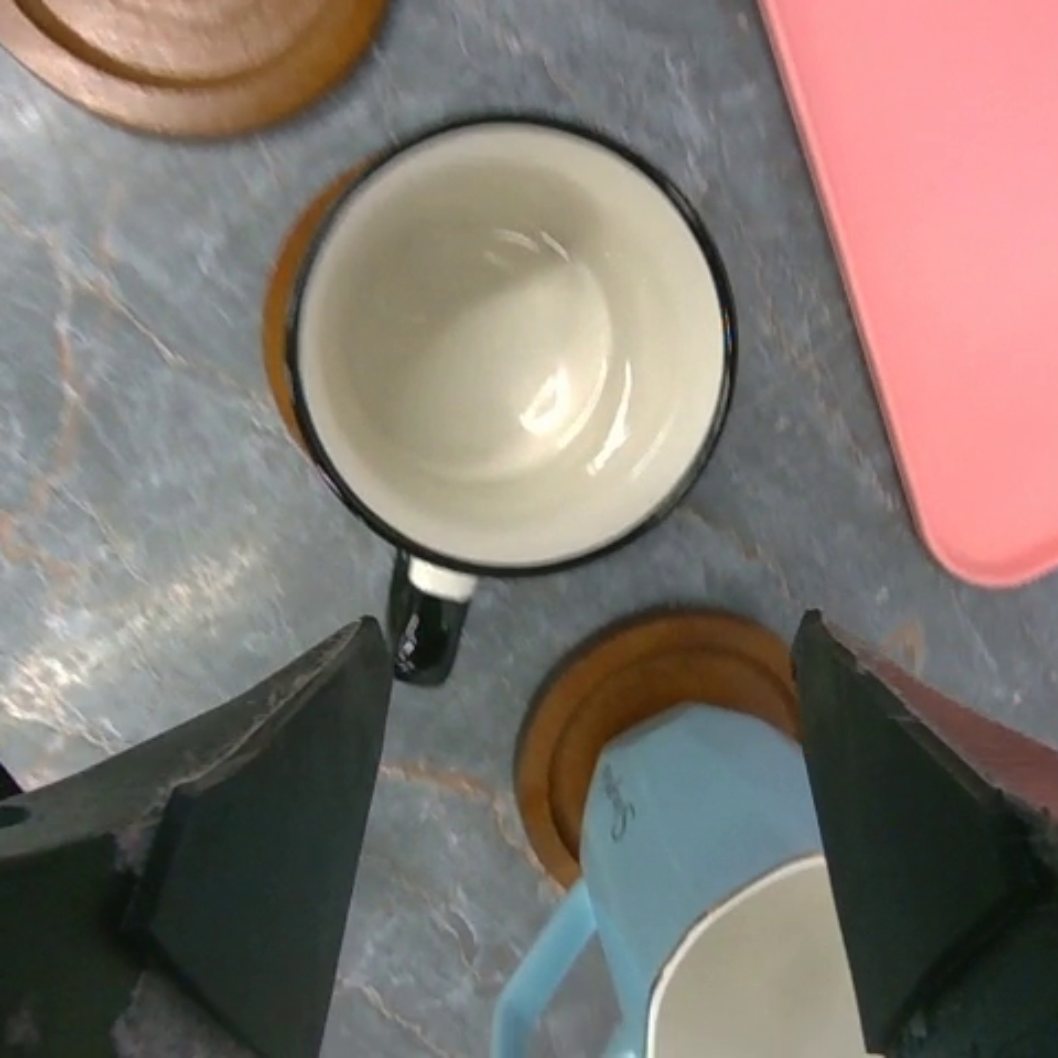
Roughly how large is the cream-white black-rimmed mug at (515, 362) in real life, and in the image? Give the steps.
Actual size: about 8.8 cm
Edges: (425, 134), (592, 556)
Apparent size = sqrt((592 - 425)^2 + (556 - 134)^2) = 454 px
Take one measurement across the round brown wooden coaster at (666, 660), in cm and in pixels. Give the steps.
Actual size: about 9.9 cm
Edges: (519, 799), (775, 636)
Apparent size = sqrt((775 - 519)^2 + (799 - 636)^2) = 303 px
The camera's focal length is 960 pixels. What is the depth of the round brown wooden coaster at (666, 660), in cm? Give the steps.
Depth = focal length * actual size / apparent size = 960 * 9.9 / 303 = 31.4 cm
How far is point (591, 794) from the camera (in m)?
0.281
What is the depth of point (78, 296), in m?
0.258
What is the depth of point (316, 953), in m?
0.110
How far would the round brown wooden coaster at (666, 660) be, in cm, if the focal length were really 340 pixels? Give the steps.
Depth = focal length * actual size / apparent size = 340 * 9.9 / 303 = 11.1 cm
